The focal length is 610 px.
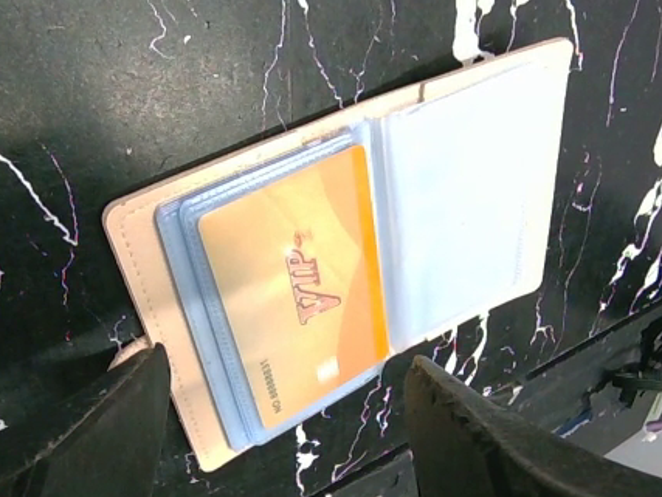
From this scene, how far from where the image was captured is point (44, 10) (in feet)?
0.403

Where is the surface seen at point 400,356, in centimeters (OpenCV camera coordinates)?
(2.8, 4.4, 24.6)

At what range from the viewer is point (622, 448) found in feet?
1.552

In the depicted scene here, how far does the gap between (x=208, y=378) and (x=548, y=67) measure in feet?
0.490

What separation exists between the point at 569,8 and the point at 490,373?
0.164 meters

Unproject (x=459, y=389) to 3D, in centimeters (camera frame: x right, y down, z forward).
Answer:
(2.5, 2.7, 11.7)

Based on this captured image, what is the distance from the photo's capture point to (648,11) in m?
0.250

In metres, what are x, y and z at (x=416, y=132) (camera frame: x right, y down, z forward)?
(0.025, -0.035, 0.188)

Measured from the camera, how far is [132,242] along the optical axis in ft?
0.497

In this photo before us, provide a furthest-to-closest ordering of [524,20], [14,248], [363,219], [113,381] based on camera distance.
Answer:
[524,20], [363,219], [14,248], [113,381]

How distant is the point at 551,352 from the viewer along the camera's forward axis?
1.076 ft

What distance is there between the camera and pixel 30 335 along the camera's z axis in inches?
5.82

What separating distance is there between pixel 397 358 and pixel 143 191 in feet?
0.441

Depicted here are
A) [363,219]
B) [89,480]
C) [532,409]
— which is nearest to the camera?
[89,480]

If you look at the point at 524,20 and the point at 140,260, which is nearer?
the point at 140,260

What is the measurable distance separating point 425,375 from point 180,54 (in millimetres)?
92

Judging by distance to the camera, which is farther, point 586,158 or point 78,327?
point 586,158

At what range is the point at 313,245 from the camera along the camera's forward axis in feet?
0.596

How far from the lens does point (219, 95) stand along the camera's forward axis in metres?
0.154

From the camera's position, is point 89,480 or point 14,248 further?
point 14,248

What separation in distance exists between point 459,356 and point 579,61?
129 mm

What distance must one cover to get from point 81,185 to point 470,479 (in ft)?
0.350

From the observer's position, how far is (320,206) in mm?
177
